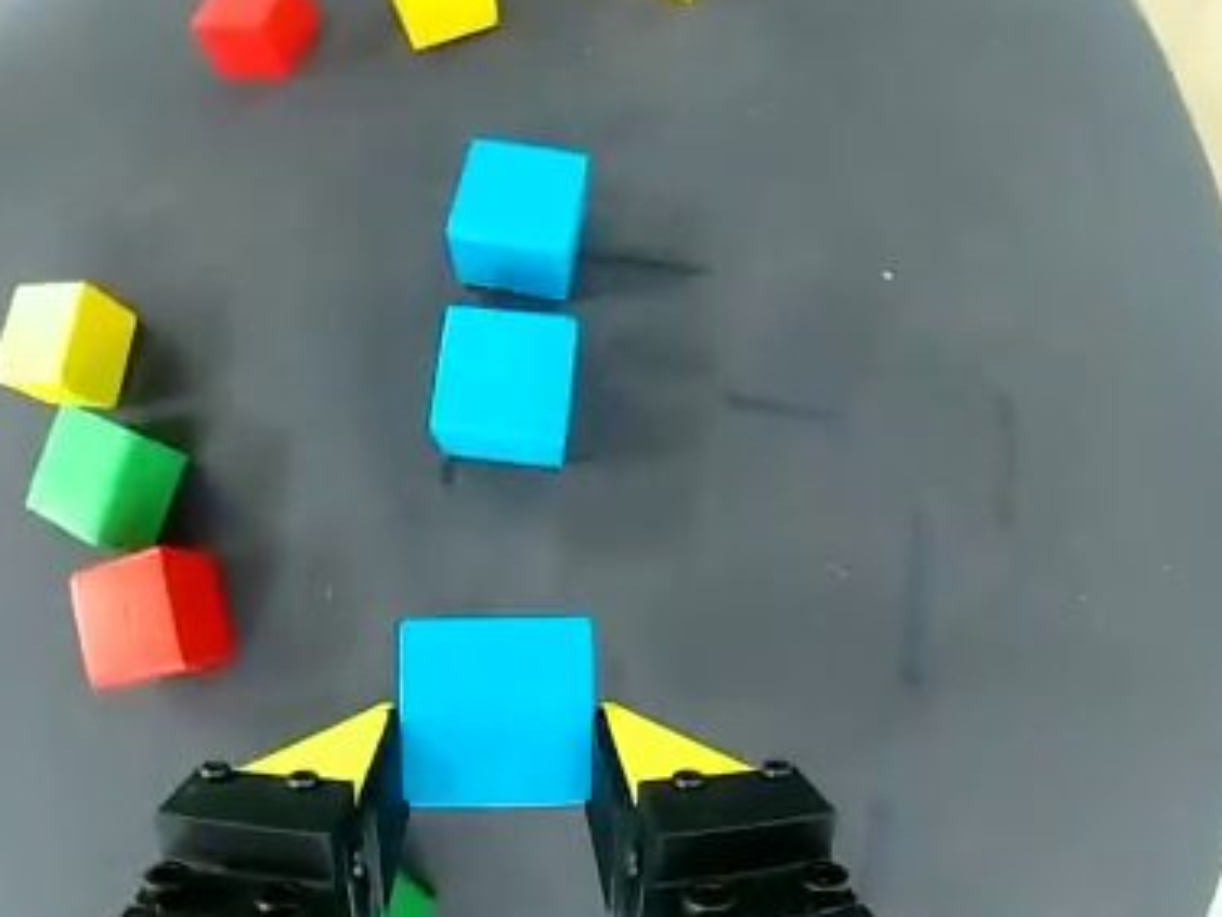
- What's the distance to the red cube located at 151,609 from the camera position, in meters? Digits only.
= 0.144
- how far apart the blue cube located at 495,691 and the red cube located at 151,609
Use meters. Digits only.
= 0.093
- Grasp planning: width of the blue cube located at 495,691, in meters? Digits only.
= 0.031
